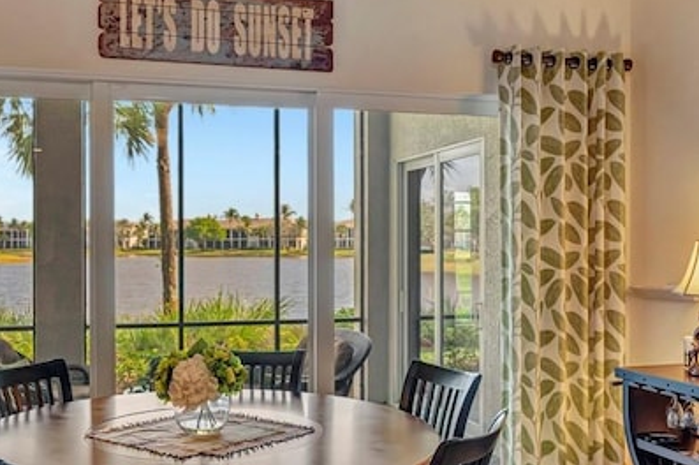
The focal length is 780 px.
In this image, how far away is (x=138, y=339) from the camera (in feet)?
11.9

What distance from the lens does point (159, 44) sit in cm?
358

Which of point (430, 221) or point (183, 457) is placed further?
point (430, 221)

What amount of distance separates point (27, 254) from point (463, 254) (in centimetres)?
224

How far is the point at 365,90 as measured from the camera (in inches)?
154

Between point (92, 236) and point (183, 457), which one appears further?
point (92, 236)

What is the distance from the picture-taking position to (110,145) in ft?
11.7

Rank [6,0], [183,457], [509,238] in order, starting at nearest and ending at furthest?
[183,457] → [6,0] → [509,238]

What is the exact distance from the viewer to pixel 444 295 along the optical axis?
14.0 feet

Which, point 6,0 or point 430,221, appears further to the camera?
point 430,221

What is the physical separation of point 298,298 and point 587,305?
1492 millimetres

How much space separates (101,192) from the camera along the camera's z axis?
11.6 ft

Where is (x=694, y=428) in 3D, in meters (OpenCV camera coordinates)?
(1.50, 0.86, 3.49)

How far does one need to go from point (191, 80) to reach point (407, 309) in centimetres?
162

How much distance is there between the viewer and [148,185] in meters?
3.67

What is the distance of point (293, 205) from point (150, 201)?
0.70 m

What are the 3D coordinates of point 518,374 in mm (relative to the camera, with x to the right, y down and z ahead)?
(848, 716, 3989)

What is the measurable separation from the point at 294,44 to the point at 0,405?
210cm

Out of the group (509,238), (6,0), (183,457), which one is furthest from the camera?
(509,238)

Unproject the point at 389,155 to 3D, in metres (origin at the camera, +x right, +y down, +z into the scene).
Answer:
(0.21, -0.39, 4.07)

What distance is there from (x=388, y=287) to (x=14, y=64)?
82.5 inches

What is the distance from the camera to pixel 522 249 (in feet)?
13.2

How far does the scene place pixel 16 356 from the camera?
3520mm
